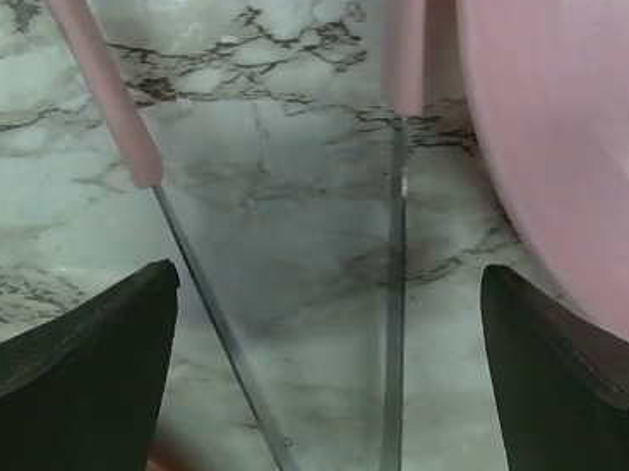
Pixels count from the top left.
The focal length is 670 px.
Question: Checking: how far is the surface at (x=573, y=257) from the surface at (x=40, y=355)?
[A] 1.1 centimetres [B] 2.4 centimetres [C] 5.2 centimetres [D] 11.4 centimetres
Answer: [D]

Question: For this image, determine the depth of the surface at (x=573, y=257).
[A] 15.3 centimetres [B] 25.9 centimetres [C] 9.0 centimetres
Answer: [A]

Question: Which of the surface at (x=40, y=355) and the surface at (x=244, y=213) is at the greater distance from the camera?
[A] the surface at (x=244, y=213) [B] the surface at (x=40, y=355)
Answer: [A]

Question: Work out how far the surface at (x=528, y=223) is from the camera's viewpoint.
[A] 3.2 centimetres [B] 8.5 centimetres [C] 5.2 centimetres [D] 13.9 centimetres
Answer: [D]

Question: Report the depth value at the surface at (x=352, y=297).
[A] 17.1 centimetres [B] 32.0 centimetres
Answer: [A]

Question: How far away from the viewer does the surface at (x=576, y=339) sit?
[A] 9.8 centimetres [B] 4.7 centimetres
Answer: [A]

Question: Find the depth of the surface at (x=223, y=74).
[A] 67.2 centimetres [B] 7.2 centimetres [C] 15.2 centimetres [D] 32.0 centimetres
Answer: [C]

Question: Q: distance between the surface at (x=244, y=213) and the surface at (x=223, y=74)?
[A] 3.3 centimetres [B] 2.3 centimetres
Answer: [A]

